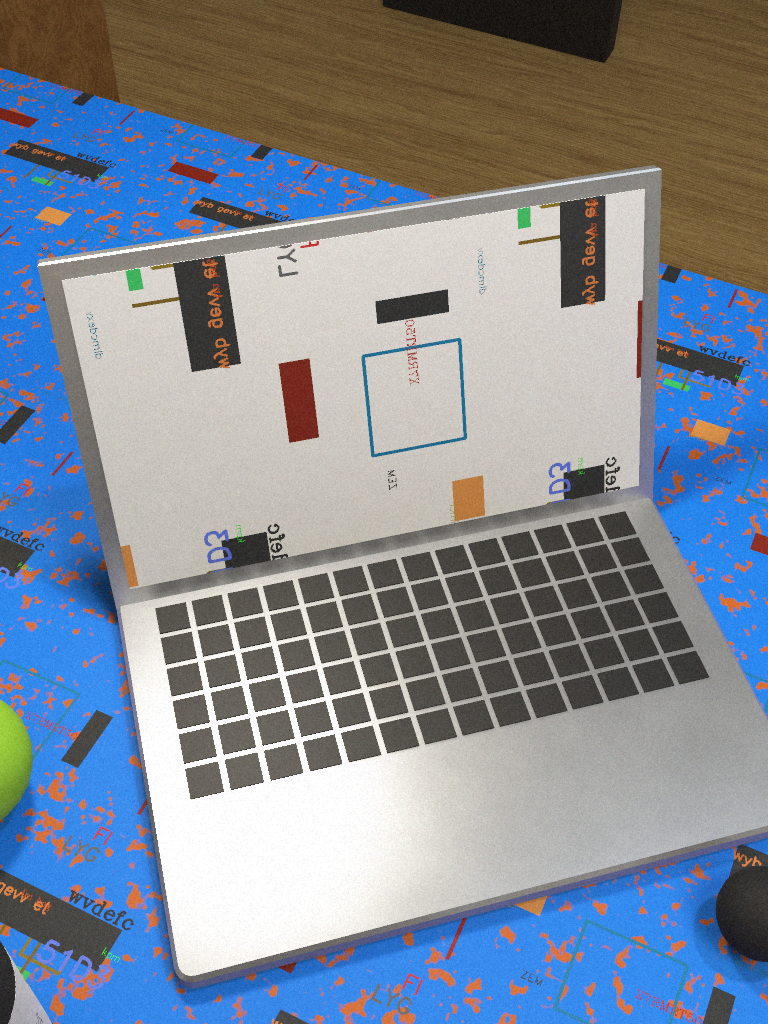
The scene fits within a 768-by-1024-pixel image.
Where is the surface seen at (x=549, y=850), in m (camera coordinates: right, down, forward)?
(0.075, 0.154, 0.556)

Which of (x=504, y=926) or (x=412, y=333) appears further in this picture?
(x=412, y=333)

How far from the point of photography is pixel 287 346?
593 mm

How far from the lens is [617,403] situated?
25.78 inches

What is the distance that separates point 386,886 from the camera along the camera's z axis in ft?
1.783

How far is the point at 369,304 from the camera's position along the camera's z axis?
594 mm

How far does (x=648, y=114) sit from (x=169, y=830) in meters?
1.835

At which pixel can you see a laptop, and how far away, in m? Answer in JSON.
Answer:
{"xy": [400, 566], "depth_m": 0.656}

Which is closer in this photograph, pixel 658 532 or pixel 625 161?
pixel 658 532

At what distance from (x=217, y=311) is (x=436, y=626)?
0.194 m

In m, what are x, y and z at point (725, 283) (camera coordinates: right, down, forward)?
(0.231, -0.155, 0.826)

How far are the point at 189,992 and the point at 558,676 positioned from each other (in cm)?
23.0

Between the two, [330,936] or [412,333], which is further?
[412,333]

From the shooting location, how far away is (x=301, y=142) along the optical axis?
6.663 ft

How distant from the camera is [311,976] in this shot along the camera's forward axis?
530mm

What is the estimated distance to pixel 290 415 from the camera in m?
0.610

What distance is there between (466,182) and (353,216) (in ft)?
4.782

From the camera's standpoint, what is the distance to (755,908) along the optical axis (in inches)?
20.23
